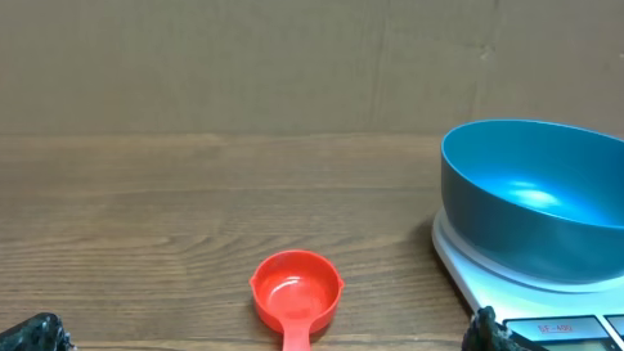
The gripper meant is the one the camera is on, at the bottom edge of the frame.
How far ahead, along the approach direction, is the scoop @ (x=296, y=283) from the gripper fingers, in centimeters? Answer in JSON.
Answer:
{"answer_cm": 19}
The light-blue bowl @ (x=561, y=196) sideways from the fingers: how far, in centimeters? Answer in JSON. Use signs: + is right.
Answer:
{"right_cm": 26}
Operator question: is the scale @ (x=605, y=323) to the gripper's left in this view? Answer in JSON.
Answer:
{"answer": false}
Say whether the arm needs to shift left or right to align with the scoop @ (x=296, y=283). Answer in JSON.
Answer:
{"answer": "right"}
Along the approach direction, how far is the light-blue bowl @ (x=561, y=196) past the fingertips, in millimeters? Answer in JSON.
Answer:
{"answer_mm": 261}
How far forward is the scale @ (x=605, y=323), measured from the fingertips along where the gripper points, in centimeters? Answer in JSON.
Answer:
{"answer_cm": 14}
